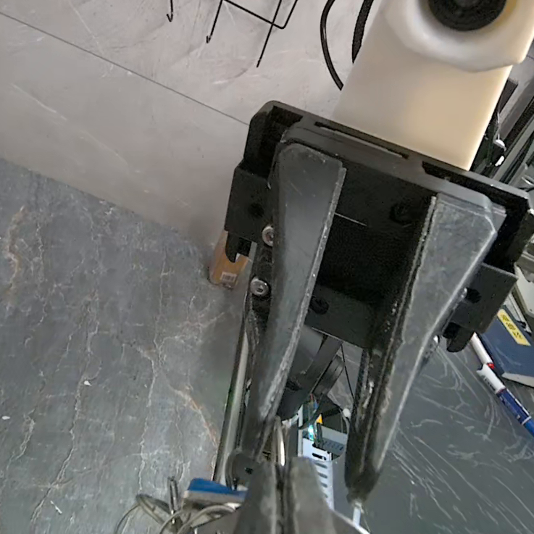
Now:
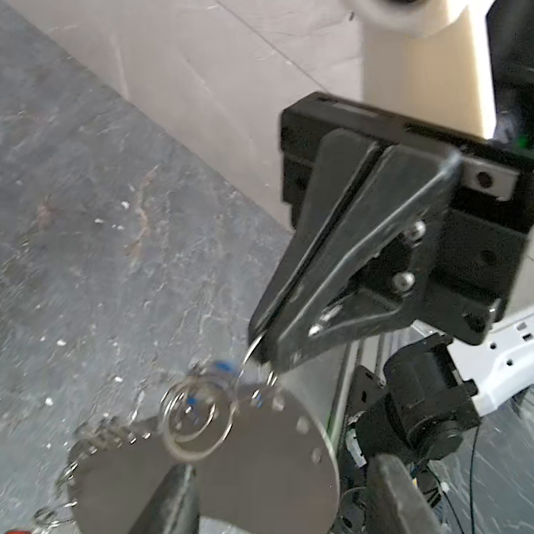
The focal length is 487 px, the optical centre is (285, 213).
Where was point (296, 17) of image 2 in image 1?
[122, 29]
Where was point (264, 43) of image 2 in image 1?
[99, 60]
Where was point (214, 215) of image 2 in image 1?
[91, 236]
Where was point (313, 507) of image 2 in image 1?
moved
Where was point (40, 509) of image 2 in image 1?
out of view
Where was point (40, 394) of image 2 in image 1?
out of view
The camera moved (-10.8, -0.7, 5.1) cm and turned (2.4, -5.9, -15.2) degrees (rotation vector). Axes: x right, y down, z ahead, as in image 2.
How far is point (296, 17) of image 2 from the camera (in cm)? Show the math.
Same point in image 1: (122, 29)
Lens distortion: small, but non-square pixels can throw off triangulation
Depth by eye ~ 67.9 cm
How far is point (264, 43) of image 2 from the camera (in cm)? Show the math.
Same point in image 1: (99, 60)
Lens distortion: small, but non-square pixels can throw off triangulation
Depth by eye ~ 70.7 cm
